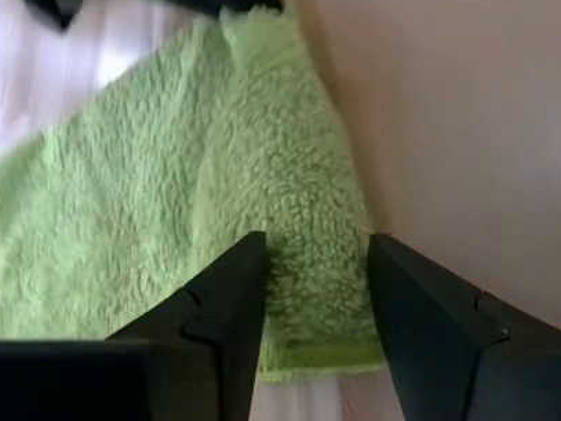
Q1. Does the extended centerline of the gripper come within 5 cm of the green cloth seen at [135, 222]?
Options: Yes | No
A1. No

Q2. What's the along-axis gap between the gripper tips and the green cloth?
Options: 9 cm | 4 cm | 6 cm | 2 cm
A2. 6 cm

